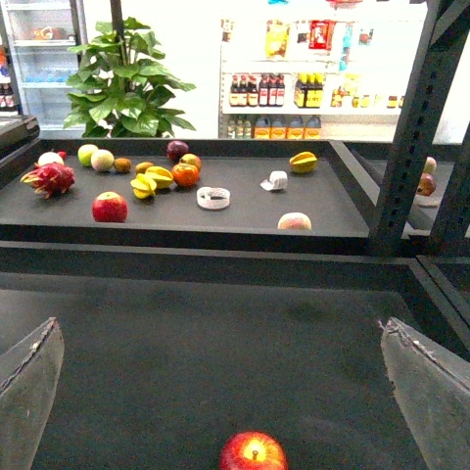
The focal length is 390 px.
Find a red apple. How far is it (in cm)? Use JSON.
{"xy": [252, 452], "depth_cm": 44.4}
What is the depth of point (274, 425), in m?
0.539
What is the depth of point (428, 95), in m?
0.630
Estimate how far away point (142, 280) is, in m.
0.836
